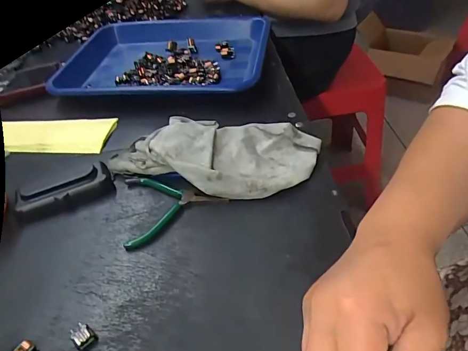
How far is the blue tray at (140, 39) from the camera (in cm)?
61.4
